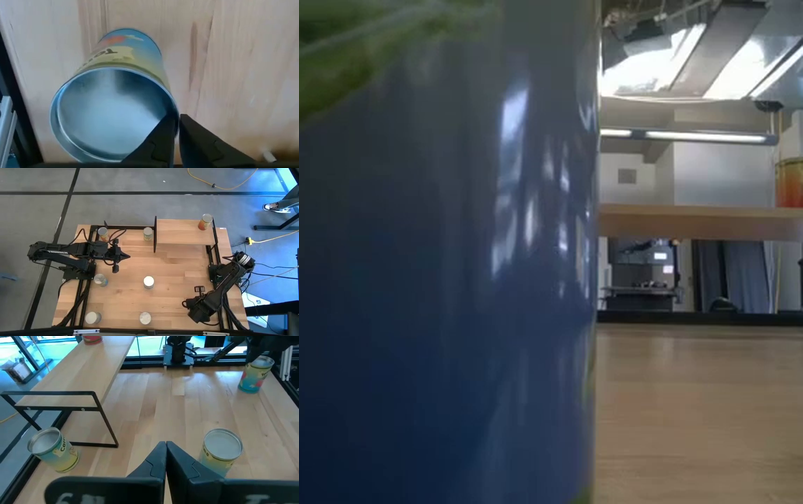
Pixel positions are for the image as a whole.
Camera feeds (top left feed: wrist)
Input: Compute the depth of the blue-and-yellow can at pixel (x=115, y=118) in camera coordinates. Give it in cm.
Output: Roughly 11.6 centimetres from the viewpoint.
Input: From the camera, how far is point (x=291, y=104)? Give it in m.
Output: I'd say 0.207 metres.
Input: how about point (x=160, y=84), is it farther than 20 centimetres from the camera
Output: No.
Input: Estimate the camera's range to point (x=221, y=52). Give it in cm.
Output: Depth: 18.1 centimetres.
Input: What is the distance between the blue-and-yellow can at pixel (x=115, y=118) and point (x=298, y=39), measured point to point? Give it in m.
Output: Close to 0.188 metres.
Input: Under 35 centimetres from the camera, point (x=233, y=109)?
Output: Yes.
